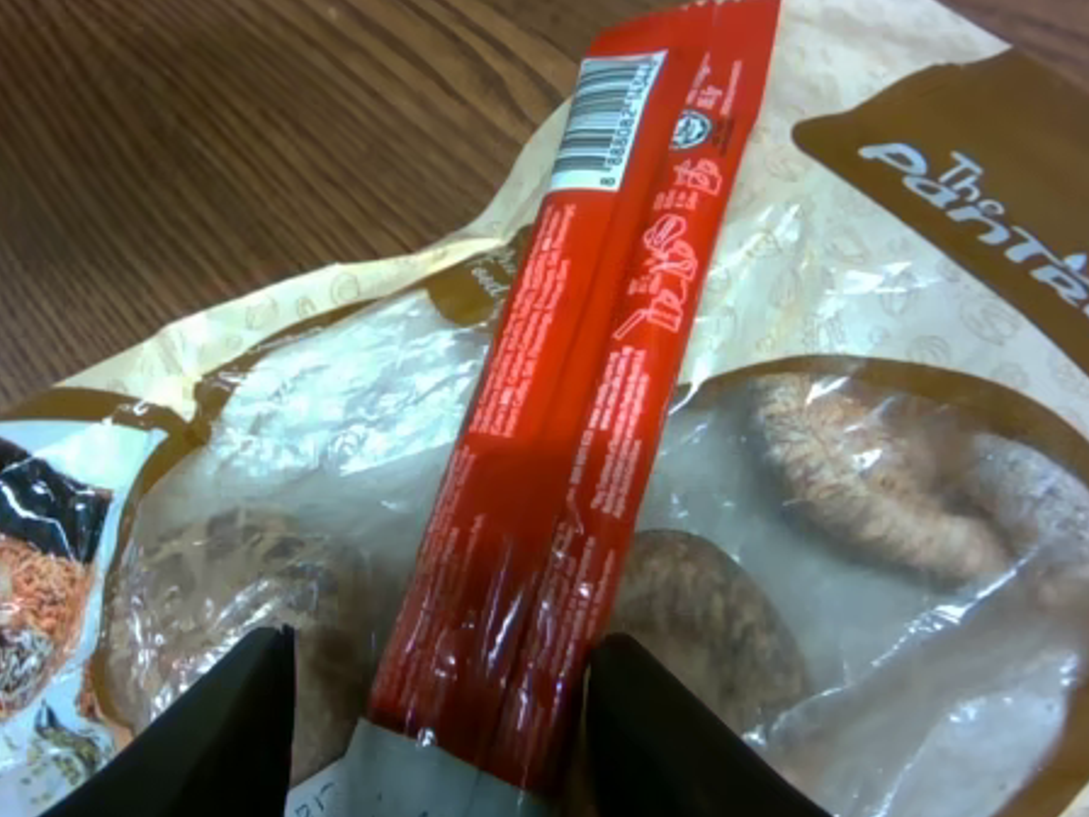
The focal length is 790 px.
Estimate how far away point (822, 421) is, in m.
0.107
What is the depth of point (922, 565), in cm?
9.8
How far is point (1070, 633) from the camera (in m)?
0.095
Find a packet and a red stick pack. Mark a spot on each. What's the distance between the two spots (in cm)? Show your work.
Packet: at (932, 545), depth ~ 9.8 cm
Red stick pack: at (511, 592), depth ~ 9.9 cm
Offset across the image ~ 5.3 cm
Depth offset = 9.9 - 9.8 = 0.1 cm
Total distance = sqrt(offset across the image**2 + depth offset**2) = sqrt(5.3**2 + 0.1**2) = 5.3 cm
